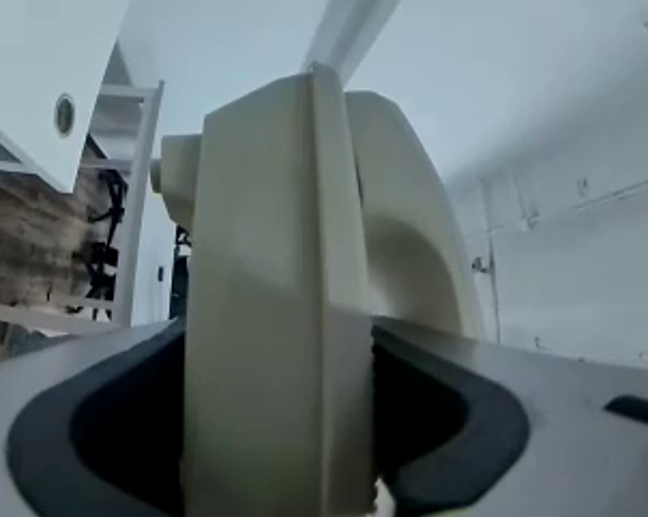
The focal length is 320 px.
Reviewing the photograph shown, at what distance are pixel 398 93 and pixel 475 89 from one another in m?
0.307

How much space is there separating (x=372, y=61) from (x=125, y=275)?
3.424ft

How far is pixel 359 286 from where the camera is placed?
9.4 cm

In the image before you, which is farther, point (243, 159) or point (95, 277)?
point (95, 277)

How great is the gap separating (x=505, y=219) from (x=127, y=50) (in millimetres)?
2333

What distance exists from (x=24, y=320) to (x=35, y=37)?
980 mm

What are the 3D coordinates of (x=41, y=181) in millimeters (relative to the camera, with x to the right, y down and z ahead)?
(-1429, -309, 1241)

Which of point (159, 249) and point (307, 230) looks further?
point (159, 249)

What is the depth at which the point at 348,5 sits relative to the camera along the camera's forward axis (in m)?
0.813

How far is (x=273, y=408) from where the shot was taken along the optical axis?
87mm

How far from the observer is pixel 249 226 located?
93 mm

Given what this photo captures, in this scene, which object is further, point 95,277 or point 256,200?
point 95,277

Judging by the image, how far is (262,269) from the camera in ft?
0.301

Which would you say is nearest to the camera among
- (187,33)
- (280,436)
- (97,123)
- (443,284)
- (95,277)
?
(280,436)

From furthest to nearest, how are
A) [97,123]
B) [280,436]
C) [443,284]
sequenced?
[97,123], [443,284], [280,436]

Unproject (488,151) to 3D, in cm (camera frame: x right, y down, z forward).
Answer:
(93.6, -54.8, 168.6)

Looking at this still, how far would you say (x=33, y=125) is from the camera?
249mm

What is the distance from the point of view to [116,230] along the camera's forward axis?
2383 mm

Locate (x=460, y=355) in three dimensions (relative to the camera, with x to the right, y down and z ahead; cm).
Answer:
(3.5, 2.6, 8.6)

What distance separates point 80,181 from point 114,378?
7.529 feet

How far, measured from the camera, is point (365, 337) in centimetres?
9.2

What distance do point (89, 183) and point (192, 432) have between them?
96.05 inches

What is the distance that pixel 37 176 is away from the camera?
1.194 meters
